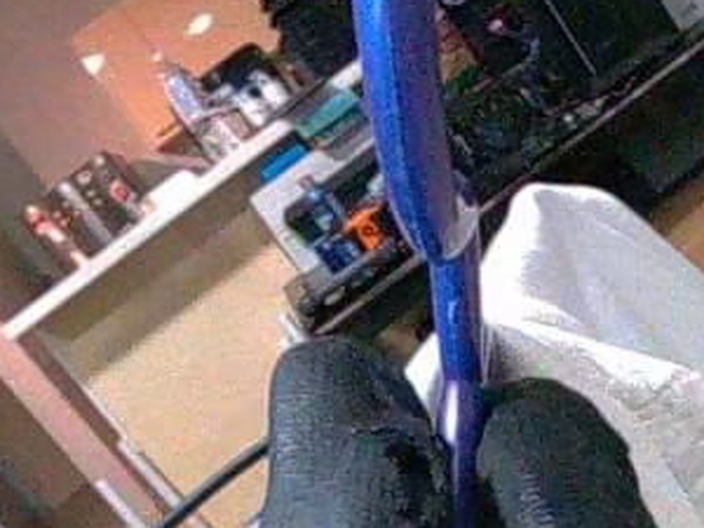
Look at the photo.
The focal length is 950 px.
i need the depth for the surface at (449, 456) The depth is 7.7 centimeters.
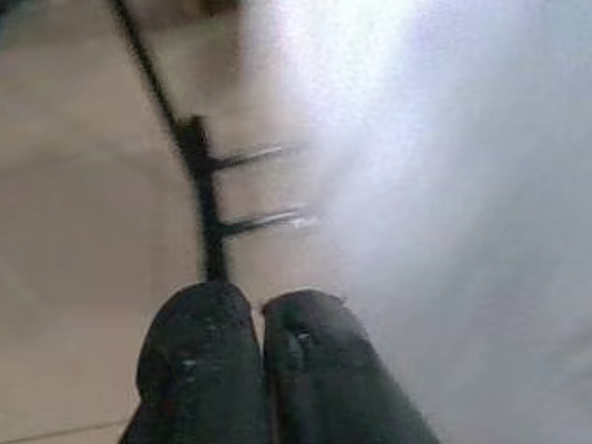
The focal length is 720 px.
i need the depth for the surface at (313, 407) The depth is 6.8 centimeters.
